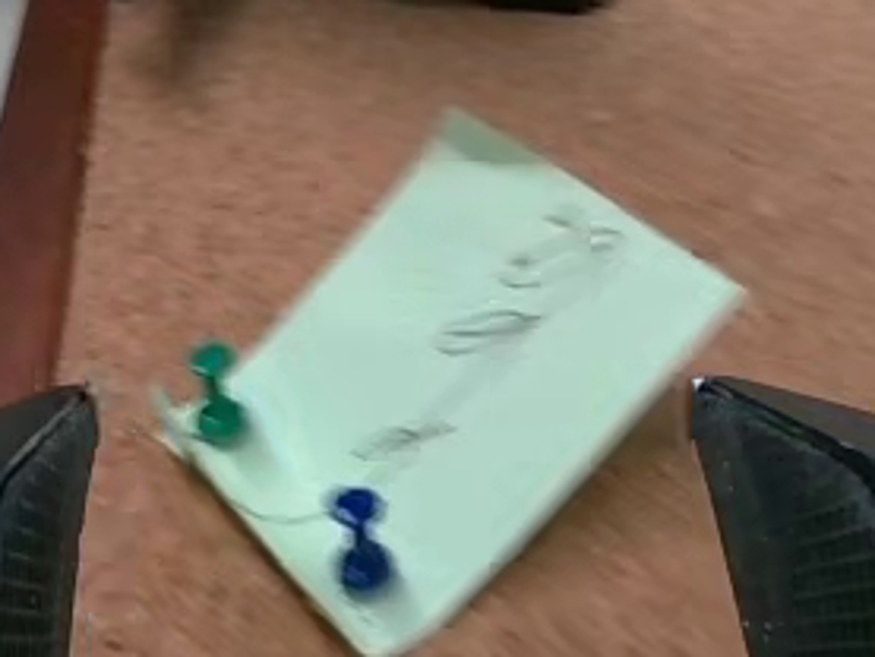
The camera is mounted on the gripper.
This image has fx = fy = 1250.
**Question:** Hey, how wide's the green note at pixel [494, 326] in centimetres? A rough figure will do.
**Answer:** 7 cm

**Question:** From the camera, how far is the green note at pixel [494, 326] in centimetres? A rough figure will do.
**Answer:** 18 cm

